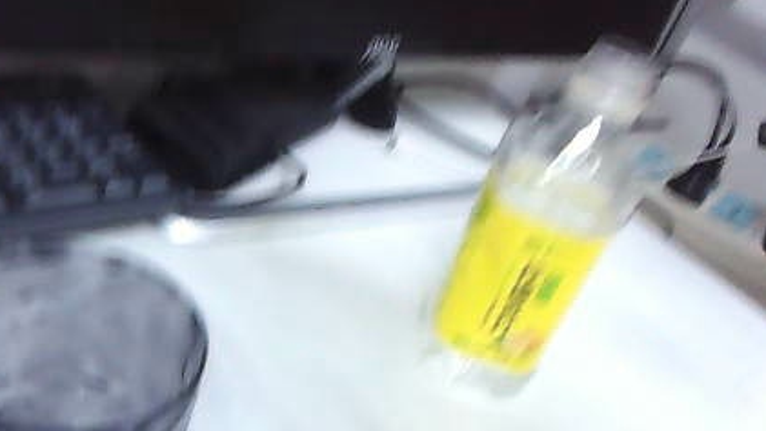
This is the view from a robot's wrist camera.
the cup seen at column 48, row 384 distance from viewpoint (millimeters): 233
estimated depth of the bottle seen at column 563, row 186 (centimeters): 33.1
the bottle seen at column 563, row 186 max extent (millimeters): 165
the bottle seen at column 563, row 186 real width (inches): 2.1
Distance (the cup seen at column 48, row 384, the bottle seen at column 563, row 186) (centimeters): 20.9
